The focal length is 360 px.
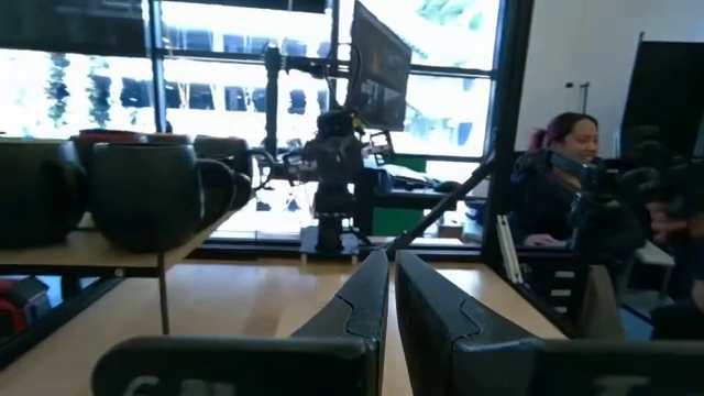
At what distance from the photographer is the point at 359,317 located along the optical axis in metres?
0.065

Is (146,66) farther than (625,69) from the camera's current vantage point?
Yes

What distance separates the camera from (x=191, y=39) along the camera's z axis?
3.325 meters

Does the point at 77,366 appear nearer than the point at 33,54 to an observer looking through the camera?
Yes

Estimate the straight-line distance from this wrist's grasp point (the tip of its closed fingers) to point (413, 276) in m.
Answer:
0.025

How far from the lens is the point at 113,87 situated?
10.617ft

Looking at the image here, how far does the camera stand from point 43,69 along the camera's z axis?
10.222 ft

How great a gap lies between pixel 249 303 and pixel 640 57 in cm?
310.5

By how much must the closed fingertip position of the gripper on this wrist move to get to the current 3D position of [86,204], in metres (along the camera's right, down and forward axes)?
(-0.286, -0.017, 0.252)

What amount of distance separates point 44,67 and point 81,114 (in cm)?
47.1

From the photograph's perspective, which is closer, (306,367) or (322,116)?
(306,367)

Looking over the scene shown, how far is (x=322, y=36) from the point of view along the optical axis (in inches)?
136.16

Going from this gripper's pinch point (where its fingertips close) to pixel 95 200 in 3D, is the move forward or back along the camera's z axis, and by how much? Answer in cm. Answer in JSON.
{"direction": "forward", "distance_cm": 23.2}

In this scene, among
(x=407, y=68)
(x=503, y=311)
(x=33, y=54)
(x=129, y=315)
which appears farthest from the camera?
(x=33, y=54)

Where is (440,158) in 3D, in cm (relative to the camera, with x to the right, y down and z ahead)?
(90.1, -45.2, 375.8)

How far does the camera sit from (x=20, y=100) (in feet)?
10.267

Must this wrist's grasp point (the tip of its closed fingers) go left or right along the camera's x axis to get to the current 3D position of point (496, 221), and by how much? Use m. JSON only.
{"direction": "right", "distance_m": 0.303}

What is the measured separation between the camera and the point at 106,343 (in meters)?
0.450

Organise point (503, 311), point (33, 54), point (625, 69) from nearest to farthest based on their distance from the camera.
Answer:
point (503, 311) < point (625, 69) < point (33, 54)

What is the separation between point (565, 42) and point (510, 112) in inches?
112.33

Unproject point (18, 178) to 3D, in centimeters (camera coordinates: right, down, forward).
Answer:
(-31.8, -2.2, 33.2)

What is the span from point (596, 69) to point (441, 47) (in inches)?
54.15

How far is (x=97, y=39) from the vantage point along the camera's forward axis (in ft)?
10.351

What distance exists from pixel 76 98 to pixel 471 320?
13.626 feet

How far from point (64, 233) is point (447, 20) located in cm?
383.4

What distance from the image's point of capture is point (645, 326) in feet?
7.419

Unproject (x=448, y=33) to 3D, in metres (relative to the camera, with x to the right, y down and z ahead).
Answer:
(0.928, -1.677, 3.529)
